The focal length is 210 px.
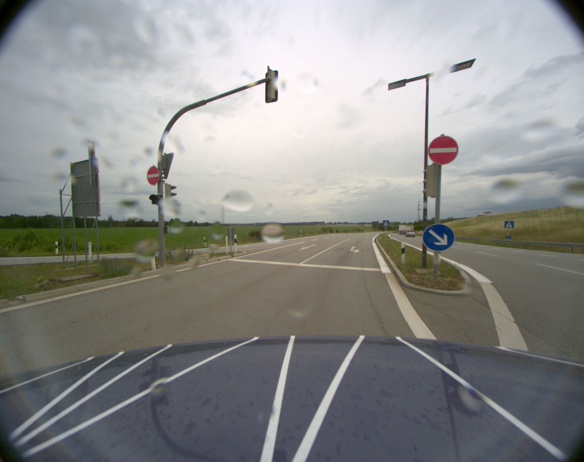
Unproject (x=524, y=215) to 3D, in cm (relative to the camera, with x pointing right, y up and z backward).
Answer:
(4868, 376, -4318)

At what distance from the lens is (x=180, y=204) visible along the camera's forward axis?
361 inches

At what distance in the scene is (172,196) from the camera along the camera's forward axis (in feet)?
28.4

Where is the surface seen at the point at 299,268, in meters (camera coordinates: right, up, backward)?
(0.28, -1.50, -8.69)

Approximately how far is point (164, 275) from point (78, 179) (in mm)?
5869

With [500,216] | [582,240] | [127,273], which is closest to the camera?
[127,273]

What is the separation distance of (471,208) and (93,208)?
42.3 feet

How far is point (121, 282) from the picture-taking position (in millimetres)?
6198

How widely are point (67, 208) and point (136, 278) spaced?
544 cm

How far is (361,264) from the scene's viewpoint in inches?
387

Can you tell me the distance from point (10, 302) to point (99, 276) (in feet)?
6.43

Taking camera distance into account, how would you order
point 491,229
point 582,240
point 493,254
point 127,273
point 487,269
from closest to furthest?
point 127,273, point 487,269, point 493,254, point 582,240, point 491,229

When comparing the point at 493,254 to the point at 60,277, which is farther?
the point at 493,254

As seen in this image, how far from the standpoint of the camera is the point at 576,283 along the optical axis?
6475mm

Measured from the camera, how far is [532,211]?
47.3 meters

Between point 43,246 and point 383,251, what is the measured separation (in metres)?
29.5

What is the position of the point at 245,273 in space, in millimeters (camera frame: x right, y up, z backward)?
(-1791, -1531, -7755)

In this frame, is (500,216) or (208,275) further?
(500,216)

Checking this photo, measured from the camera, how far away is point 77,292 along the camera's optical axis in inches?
207

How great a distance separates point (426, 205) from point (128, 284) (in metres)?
10.4

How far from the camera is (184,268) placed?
27.4ft

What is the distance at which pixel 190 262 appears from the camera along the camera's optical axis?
9.88 meters

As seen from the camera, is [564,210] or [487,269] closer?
[487,269]
